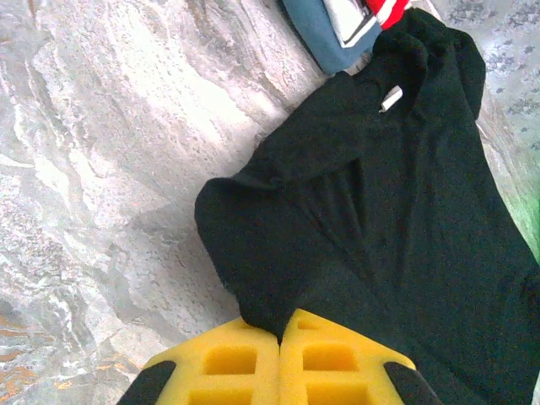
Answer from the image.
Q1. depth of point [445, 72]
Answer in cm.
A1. 41.5 cm

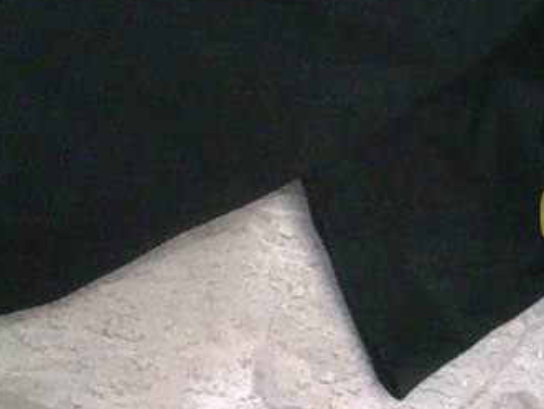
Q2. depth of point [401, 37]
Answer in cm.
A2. 22.2 cm

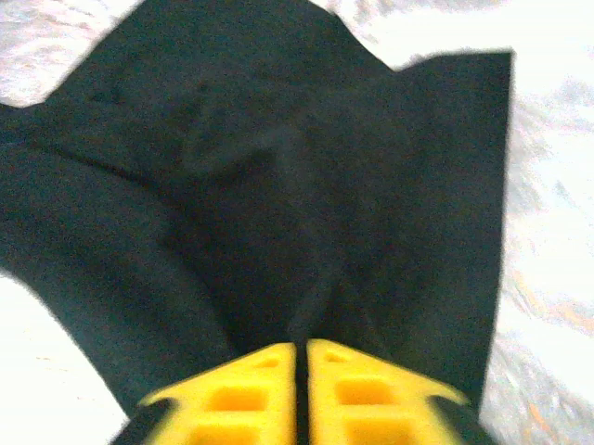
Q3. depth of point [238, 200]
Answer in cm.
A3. 18.6 cm

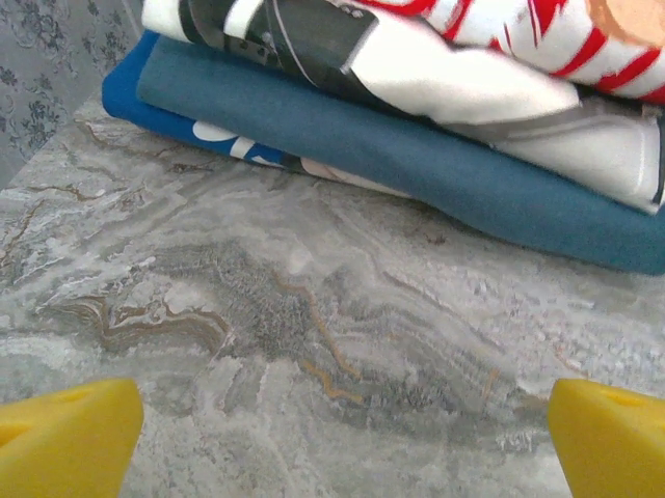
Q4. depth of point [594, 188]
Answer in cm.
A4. 15.4 cm

